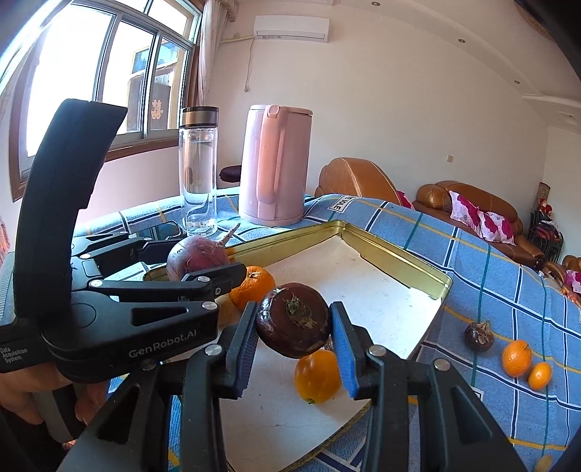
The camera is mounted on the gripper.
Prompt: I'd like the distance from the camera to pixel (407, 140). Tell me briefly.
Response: Looks like 2.08 metres.

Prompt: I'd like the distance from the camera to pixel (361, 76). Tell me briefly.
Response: Looks like 1.79 metres.

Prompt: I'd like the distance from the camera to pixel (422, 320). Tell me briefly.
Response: Looks like 0.21 metres.

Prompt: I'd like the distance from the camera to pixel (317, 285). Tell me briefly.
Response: Looks like 0.26 metres.

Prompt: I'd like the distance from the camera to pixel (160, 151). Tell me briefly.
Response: Looks like 1.32 metres.

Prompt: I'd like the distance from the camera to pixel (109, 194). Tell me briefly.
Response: Looks like 1.00 metres.

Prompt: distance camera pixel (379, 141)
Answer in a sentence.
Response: It's 2.14 metres away.

